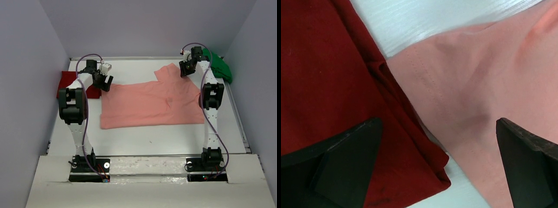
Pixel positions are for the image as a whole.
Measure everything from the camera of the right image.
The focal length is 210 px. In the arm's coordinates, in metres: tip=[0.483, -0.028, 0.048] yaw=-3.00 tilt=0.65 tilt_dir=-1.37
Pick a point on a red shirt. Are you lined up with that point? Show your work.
Red shirt: at (322, 73)
Where the gripper would land, going straight down: (440, 108)
Gap right in the image: about -0.080 m
Gap up in the image: about 0.034 m
Image right, in the arm's axes = (cos(yaw), sin(yaw)) = (cos(-3.00), sin(-3.00)) = (-0.990, -0.141)
Image up, in the arm's axes = (-sin(yaw), cos(yaw)) = (0.141, -0.990)
Move = gap right * image right + gap up * image up = -0.080 * (-0.990, -0.141) + 0.034 * (0.141, -0.990) = (0.084, -0.022) m
Target = tip + move = (0.483, -0.028) + (0.084, -0.022) = (0.567, -0.050) m
Distance to move = sqrt(0.084^2 + (-0.022)^2) = 0.087 m
Lined up (within 0.02 m)? 0.087 >= 0.02, so no
